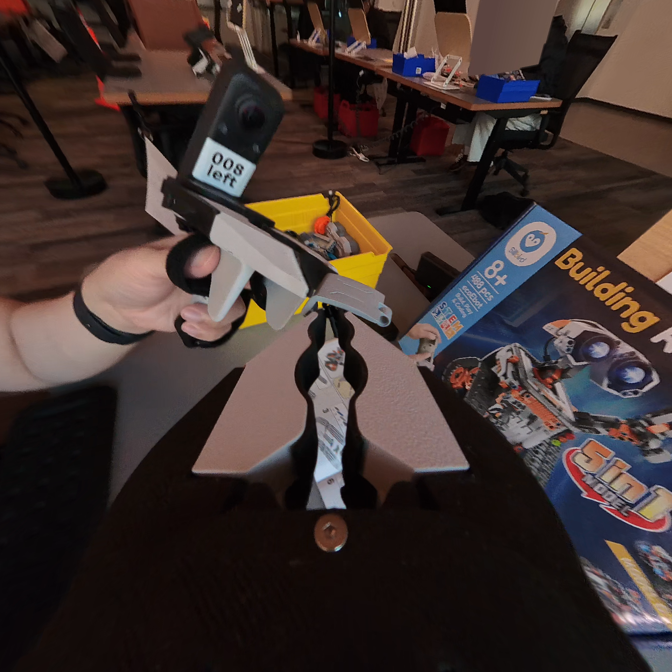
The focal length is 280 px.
(1) How far back from the lens is the black wristband @ (96, 322)? I need it in meters.
Solution: 0.24 m.
(2) how far between pixel (281, 228) and the black wristband @ (96, 322)
I need it in meters.
Solution: 0.39 m.
(3) Find the distance between pixel (461, 241) and the camera. I need it in meters.
Solution: 2.01 m.
